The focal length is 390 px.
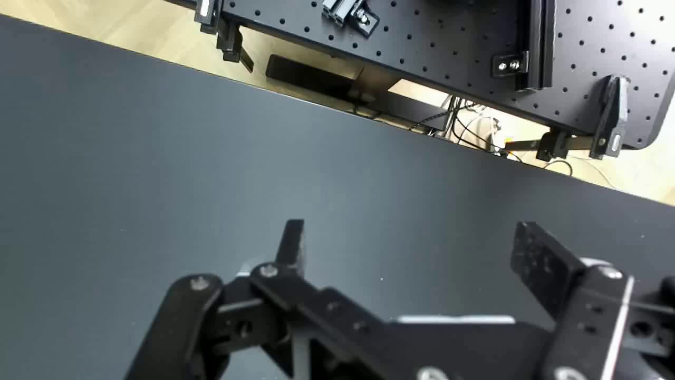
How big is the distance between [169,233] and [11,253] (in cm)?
20.2

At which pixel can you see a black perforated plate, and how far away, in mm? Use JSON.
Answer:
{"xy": [416, 53], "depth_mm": 494}

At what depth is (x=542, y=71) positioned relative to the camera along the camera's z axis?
48.8cm

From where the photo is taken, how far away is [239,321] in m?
0.111

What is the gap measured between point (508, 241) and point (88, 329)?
590 mm

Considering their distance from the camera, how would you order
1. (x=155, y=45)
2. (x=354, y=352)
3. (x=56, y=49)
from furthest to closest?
(x=155, y=45) > (x=56, y=49) > (x=354, y=352)

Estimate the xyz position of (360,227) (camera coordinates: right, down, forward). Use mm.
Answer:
(30, 49, 531)

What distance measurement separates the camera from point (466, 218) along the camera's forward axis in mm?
541

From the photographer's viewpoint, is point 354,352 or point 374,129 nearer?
point 354,352

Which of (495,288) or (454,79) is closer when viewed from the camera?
(454,79)

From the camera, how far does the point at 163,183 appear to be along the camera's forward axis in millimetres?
506

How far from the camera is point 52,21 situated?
1.162m

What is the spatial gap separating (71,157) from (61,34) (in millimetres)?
150

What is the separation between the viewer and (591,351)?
77mm

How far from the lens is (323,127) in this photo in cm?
51.0

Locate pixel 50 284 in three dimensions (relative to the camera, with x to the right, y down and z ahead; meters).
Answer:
(-0.382, 0.122, 0.512)

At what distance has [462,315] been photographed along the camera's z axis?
1.827ft

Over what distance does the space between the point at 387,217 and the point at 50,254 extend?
0.448 m
